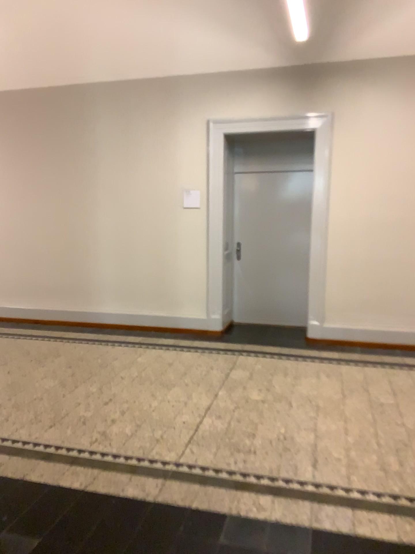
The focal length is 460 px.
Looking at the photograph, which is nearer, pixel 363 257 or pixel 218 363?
pixel 218 363

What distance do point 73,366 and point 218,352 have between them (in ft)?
4.94

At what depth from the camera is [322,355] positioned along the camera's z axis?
4.81 metres

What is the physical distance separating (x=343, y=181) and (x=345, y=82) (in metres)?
1.05

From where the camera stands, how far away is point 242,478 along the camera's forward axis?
2607 millimetres

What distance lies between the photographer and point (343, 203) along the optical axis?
16.1 ft

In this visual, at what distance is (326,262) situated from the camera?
196 inches

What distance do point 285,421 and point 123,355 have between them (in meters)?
2.10

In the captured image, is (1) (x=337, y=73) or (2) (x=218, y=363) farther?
(1) (x=337, y=73)

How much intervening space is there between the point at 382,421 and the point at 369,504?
1008 millimetres

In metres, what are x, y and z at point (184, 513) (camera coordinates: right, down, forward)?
(-0.12, 1.22, 2.31)

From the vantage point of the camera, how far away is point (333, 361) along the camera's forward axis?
461 cm

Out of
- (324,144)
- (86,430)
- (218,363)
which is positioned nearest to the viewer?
(86,430)

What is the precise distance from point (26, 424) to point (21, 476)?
68cm

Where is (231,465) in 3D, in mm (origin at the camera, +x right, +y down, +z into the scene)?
(148, 1167, 2742)

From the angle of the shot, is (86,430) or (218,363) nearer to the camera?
(86,430)

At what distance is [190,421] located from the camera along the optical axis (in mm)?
3291

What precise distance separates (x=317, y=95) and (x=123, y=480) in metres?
4.23

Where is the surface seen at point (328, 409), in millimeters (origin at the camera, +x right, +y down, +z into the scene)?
(938, 1061, 3510)

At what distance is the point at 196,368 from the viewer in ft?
14.5

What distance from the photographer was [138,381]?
4059 millimetres

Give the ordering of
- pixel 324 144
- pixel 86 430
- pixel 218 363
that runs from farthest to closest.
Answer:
pixel 324 144, pixel 218 363, pixel 86 430

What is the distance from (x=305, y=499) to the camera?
241cm
